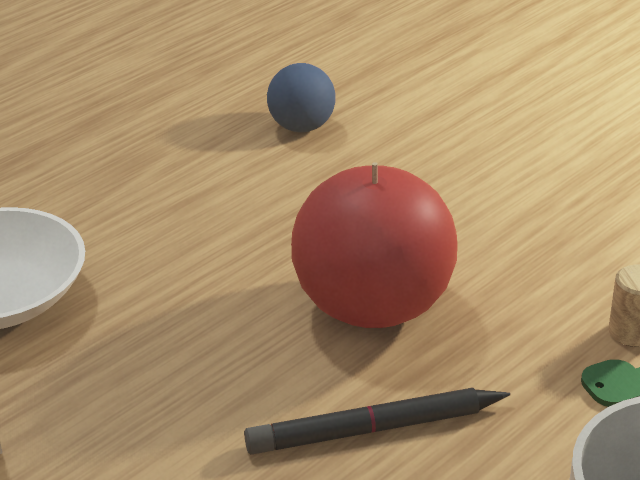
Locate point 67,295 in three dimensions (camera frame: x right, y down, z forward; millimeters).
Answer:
(-125, 27, 686)

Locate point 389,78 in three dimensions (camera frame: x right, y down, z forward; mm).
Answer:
(43, -100, 857)

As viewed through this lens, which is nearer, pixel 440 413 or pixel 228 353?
pixel 440 413

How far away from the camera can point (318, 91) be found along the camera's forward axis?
0.783 meters

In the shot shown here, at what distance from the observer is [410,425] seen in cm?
60.5

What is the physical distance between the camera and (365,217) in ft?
2.032

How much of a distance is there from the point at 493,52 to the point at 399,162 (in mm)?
143

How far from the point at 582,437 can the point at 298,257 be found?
197 millimetres

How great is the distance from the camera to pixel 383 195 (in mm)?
626

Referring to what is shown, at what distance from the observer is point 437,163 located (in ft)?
2.553

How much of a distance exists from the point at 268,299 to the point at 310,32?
0.923ft

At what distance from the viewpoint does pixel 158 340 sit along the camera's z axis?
25.88 inches

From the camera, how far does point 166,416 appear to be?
24.21 inches

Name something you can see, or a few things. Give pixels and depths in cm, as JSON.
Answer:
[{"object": "ball", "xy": [301, 97], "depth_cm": 78.0}]

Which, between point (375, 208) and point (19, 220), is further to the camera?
point (19, 220)

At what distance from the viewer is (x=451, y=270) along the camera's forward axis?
2.105 ft

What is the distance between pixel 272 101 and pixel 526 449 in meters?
0.282

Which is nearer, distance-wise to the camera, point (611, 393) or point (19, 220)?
point (611, 393)
